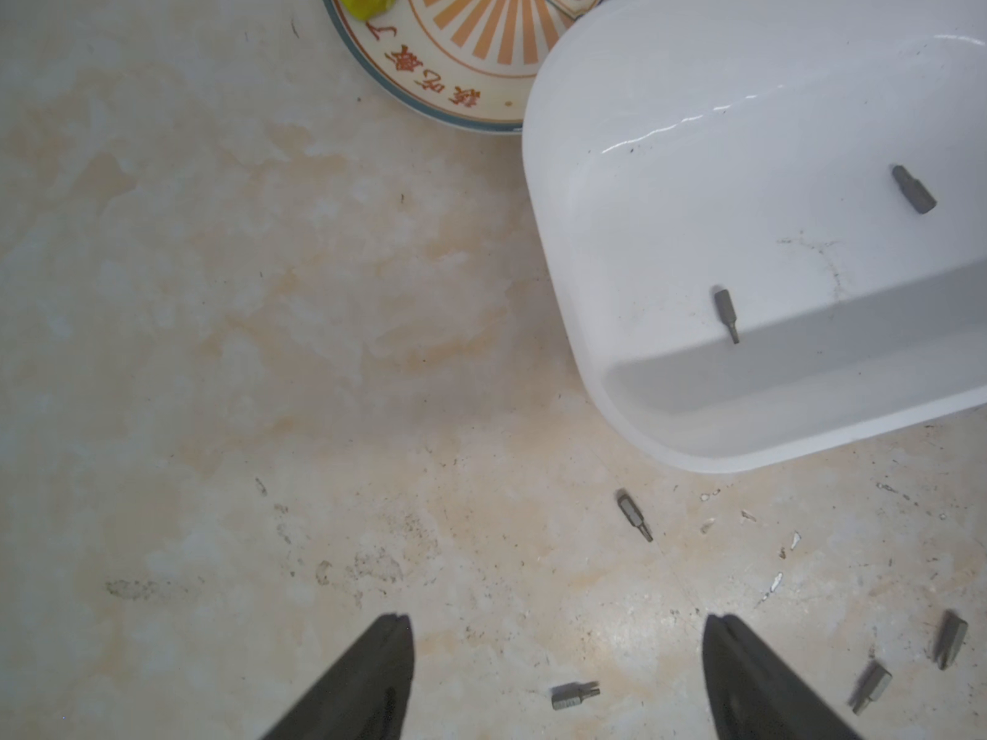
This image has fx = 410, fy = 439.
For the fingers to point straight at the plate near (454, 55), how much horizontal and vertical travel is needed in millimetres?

left by 44 millimeters, then up by 133 millimeters

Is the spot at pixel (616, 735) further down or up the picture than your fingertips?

down

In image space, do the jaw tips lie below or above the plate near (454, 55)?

below

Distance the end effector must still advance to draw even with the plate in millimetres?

about 198 millimeters

